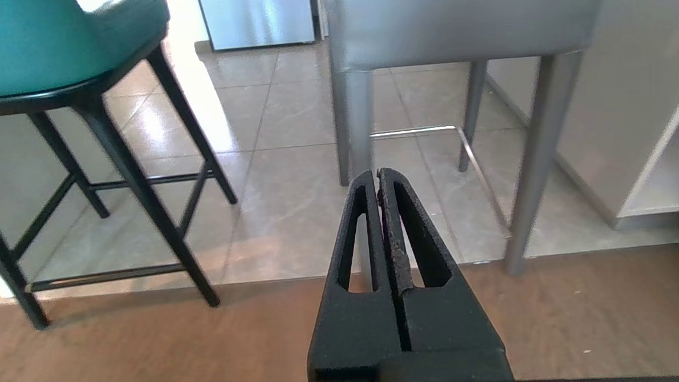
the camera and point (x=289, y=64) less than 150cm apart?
no
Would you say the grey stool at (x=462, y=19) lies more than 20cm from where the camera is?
yes
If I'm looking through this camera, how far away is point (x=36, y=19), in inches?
approx. 18.7in
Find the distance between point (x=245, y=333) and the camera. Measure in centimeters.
approx. 82.9cm
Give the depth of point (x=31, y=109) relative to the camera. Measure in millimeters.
approx. 553mm
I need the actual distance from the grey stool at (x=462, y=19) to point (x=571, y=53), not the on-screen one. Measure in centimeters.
approx. 19.4cm
